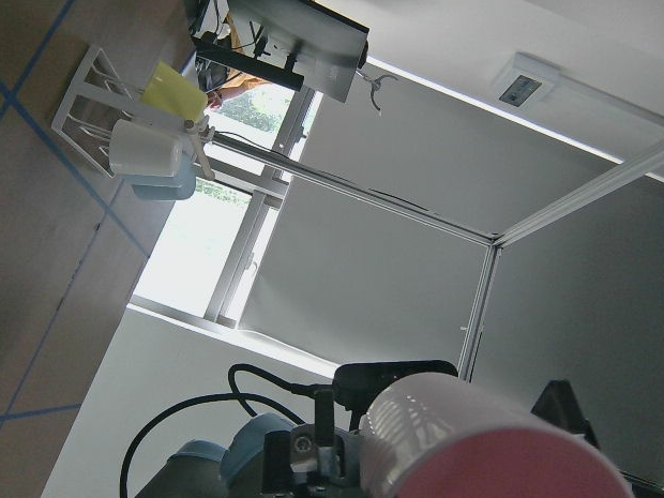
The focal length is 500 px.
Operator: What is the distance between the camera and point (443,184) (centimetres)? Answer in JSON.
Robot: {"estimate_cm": 282.3}
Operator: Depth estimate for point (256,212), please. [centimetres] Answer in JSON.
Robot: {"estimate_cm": 284.2}
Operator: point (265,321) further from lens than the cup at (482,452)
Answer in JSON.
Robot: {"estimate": true}
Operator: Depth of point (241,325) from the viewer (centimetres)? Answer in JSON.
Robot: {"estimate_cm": 251.2}
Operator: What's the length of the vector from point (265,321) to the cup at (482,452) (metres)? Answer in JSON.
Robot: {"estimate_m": 2.374}
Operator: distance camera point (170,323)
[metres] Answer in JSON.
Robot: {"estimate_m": 2.413}
